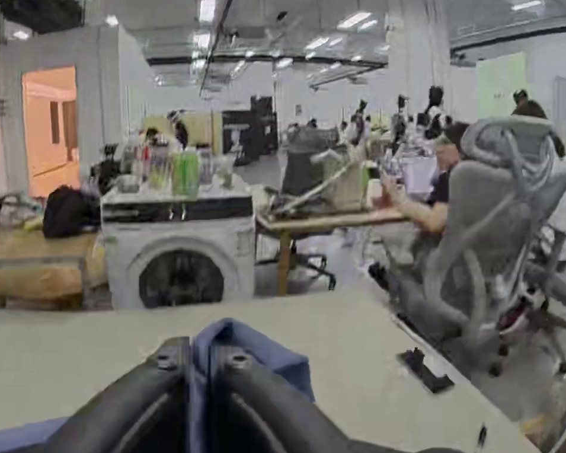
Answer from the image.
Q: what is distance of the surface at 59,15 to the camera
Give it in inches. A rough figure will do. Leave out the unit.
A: 150
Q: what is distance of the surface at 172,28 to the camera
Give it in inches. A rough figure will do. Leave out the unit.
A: 262
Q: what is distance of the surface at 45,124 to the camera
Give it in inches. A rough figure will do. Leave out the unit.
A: 189
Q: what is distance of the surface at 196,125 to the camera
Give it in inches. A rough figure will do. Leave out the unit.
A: 261
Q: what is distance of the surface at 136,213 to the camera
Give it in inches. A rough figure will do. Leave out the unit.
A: 45
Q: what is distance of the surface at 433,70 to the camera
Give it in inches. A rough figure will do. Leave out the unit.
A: 223
